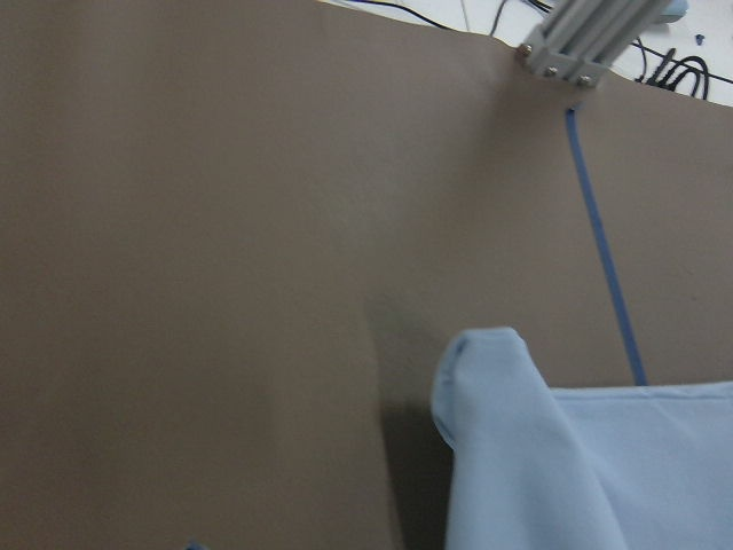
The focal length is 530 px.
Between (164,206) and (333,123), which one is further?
(333,123)

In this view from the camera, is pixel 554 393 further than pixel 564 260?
No

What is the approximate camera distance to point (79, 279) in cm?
23.5

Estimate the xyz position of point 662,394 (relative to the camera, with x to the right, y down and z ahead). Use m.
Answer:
(0.188, 0.074, 0.338)

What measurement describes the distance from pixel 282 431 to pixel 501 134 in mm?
259

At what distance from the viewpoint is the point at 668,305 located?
377 mm

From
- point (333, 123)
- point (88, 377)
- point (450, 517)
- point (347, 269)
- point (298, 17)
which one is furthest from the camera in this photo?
point (298, 17)

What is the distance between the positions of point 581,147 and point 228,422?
33.0 centimetres

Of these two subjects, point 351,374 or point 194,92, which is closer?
point 351,374

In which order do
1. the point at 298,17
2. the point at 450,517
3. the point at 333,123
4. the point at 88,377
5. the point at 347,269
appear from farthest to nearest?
the point at 298,17 → the point at 333,123 → the point at 347,269 → the point at 450,517 → the point at 88,377

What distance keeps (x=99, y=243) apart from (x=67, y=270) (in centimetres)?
1.9

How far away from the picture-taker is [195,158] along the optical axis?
281 mm

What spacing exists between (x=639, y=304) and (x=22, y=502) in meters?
0.364

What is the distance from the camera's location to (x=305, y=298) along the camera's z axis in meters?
0.272

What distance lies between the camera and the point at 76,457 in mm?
207

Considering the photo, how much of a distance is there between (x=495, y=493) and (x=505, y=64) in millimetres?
319

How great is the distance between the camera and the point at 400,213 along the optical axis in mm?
318

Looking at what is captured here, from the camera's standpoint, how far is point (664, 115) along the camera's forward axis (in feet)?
1.564

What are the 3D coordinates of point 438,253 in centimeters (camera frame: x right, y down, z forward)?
(4.2, -1.4, 31.7)

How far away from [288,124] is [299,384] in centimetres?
15.4

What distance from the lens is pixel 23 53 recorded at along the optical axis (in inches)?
10.56

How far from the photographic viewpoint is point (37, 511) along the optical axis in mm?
196

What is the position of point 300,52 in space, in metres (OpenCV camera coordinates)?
(-0.043, -0.145, 0.341)
